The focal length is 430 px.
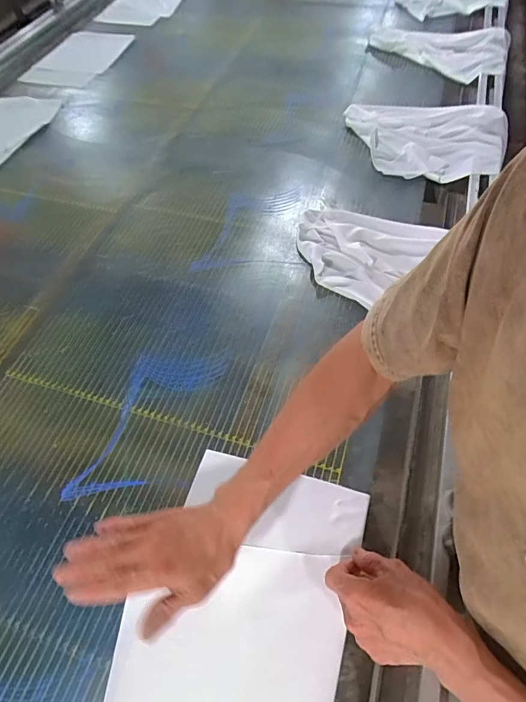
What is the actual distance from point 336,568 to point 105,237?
2.211ft

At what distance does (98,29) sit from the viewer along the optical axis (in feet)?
4.504

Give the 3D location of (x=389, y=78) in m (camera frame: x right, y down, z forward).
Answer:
(0.309, -0.667, 1.044)

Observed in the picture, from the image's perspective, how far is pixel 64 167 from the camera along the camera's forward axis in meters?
0.932

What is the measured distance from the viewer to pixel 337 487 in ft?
1.706

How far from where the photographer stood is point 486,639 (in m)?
0.347

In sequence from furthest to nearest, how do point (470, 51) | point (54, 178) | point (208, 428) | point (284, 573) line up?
1. point (470, 51)
2. point (54, 178)
3. point (208, 428)
4. point (284, 573)

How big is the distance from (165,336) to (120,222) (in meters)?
0.305

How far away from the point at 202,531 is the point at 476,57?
1.206 m

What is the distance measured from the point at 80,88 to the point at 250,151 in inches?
20.30

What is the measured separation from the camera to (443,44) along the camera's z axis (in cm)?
107.3

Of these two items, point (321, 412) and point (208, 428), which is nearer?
point (321, 412)

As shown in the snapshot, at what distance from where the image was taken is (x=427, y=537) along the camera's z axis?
0.478m

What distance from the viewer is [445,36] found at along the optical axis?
109.3 cm

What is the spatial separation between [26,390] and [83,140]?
66.7 centimetres

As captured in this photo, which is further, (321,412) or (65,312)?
(65,312)

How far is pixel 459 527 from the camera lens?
396 mm

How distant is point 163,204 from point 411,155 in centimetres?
50.9

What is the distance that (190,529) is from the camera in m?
0.416

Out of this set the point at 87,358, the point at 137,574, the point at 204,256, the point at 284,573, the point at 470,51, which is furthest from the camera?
the point at 470,51

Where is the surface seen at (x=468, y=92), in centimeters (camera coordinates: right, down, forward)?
(46.0, -57.7, 95.5)

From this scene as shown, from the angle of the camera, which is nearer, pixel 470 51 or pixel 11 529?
pixel 11 529

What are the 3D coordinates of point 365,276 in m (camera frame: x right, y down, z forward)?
(0.167, -0.121, 0.694)
